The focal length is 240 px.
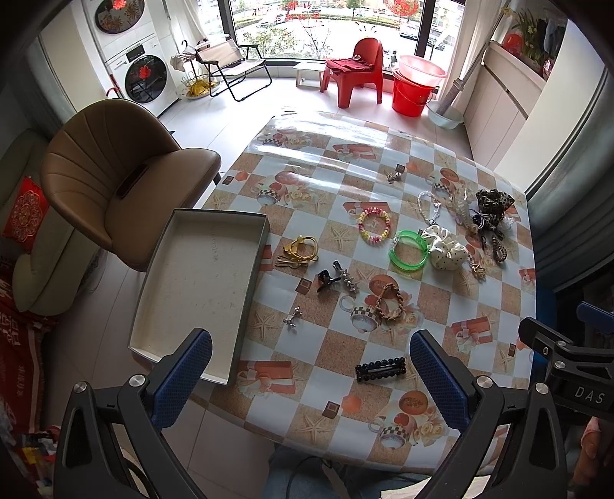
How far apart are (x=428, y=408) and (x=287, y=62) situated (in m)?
2.500

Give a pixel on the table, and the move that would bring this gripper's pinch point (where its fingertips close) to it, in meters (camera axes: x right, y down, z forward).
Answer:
[383, 138], offset (0.189, -0.352, 0.394)

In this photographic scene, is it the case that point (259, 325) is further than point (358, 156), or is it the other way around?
point (358, 156)

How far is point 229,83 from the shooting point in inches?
62.51

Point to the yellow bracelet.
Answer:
(301, 247)

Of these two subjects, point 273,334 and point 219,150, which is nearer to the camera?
point 273,334

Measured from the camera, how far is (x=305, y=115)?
573 mm

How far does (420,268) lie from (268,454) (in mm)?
886

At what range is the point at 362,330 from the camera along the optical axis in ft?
1.174

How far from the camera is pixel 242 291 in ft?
1.258

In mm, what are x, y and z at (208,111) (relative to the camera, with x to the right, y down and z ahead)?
(-856, -1280, 1582)

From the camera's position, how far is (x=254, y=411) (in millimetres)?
305

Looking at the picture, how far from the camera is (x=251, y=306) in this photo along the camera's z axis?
0.377 m

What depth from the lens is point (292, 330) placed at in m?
0.362

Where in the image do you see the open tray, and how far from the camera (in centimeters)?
[153, 292], 37.5 centimeters

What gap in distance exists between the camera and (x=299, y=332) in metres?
0.360

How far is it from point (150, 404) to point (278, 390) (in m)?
0.298

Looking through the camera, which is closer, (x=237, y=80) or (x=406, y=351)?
(x=406, y=351)

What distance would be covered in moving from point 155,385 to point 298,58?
2462mm

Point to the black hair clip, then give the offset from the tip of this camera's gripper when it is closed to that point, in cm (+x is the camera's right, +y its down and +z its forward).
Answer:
(380, 369), offset (10.9, 12.9, 19.7)

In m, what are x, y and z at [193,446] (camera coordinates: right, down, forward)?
(-0.497, 0.789, 0.694)
